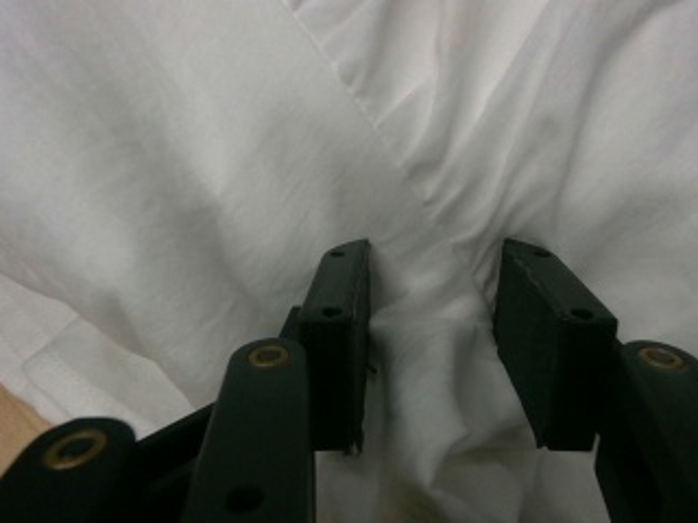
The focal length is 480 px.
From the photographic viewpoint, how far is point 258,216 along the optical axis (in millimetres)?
111

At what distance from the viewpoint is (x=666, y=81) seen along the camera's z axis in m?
0.093

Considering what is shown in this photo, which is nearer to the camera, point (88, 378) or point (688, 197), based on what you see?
point (688, 197)

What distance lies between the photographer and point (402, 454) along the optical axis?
3.55 inches

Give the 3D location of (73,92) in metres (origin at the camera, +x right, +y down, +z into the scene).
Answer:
(-0.064, -0.040, 0.116)

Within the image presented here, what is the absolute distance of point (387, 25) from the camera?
0.105m

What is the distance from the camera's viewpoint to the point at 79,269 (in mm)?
112

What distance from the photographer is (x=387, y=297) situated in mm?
104

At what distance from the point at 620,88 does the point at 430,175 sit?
43mm

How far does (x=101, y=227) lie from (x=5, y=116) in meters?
0.036

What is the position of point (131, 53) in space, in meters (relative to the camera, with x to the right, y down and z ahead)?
(-0.051, -0.049, 0.116)

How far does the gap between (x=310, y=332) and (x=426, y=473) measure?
0.123 feet

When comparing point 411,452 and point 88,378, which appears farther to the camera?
point 88,378

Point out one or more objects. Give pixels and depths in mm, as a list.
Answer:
- cloth (145, 164): 114 mm

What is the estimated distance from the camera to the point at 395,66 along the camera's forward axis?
0.345 feet

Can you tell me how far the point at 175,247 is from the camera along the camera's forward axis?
0.111 m
